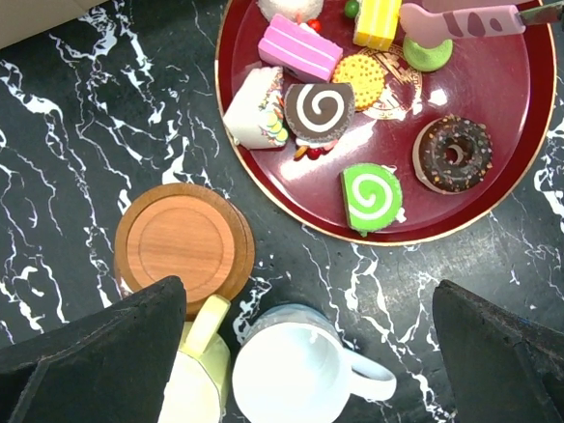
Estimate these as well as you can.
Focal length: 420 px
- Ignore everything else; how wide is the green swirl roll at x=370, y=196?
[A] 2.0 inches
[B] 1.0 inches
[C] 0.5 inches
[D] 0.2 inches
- [A]
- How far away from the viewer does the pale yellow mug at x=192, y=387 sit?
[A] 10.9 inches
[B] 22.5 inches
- [A]
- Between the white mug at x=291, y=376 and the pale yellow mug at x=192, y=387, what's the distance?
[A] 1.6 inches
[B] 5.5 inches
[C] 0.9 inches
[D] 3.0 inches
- [D]
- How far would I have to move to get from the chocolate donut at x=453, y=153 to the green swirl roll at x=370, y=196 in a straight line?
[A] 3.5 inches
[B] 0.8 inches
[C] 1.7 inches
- [A]
